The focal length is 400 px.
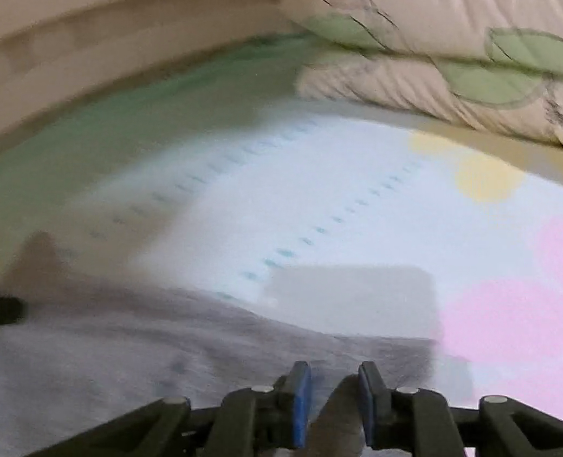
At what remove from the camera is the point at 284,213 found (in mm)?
365

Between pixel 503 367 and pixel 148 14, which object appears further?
pixel 148 14

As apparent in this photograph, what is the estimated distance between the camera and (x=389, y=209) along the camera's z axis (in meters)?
0.347

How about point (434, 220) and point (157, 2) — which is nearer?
point (434, 220)

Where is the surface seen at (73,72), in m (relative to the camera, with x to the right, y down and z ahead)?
(-0.369, -0.282, 0.609)

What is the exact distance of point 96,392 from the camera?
16.2 cm

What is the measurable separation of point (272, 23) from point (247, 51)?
103 mm

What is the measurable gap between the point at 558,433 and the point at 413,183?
1.111 feet

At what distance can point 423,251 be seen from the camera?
29.6 cm

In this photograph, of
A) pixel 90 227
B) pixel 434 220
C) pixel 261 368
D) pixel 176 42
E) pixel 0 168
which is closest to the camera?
pixel 261 368

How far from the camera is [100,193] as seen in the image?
472 millimetres

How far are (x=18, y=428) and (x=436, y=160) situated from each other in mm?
430

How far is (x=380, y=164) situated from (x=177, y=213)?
0.215m

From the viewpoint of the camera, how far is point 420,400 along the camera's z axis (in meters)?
0.086

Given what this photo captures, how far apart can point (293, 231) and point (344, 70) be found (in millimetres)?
307

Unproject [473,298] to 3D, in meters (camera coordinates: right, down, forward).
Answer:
(0.129, 0.045, 0.248)

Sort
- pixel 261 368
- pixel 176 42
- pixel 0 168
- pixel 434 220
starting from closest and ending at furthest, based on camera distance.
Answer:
1. pixel 261 368
2. pixel 434 220
3. pixel 0 168
4. pixel 176 42

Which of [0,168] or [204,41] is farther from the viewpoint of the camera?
[204,41]

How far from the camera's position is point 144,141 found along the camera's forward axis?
0.586 m

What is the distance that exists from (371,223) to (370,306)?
0.097 meters

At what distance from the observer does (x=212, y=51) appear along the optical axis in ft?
2.684

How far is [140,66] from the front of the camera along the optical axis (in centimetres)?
70.0

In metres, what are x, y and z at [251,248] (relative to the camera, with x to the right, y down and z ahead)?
(-0.025, 0.016, 0.329)
